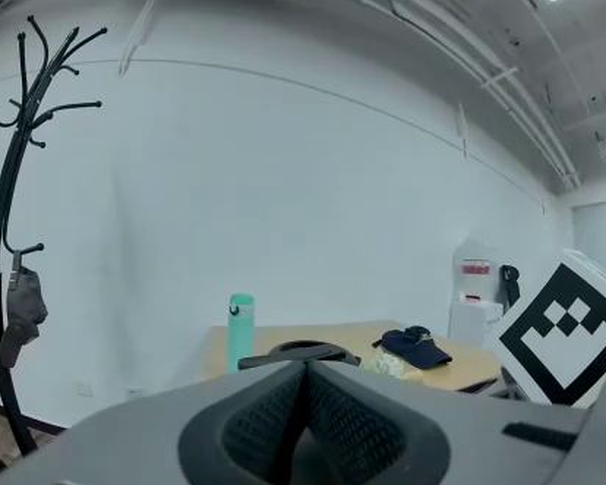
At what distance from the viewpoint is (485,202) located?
1.936m

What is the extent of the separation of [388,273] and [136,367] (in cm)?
151.0

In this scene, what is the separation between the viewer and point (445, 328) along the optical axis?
1553 mm

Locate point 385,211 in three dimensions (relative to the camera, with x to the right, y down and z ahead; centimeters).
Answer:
(54.2, -20.4, 140.5)

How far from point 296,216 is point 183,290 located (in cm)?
67.9

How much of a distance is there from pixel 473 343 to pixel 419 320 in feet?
1.622

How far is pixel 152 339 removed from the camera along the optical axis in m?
0.879

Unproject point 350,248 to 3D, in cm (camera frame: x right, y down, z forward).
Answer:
(27.9, 3.4, 128.7)

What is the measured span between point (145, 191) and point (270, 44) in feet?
4.089

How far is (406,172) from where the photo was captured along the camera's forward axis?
1.514 metres

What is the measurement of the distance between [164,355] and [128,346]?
0.184 m

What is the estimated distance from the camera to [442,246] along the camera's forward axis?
1598 millimetres

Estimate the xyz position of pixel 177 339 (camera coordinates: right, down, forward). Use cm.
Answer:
(-59.5, 45.6, 92.1)

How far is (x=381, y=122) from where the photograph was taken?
1473mm

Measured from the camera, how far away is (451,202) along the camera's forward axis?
169.4 cm

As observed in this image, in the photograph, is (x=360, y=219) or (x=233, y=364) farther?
(x=360, y=219)

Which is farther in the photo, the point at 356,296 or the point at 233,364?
the point at 356,296

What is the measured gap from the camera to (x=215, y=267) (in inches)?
40.20

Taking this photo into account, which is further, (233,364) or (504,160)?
(504,160)

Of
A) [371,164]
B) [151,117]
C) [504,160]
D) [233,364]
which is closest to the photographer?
[233,364]

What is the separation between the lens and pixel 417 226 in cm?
150.7

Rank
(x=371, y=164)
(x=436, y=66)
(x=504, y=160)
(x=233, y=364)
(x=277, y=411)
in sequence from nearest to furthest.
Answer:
(x=277, y=411)
(x=233, y=364)
(x=371, y=164)
(x=436, y=66)
(x=504, y=160)

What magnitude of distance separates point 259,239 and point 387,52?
2062 mm
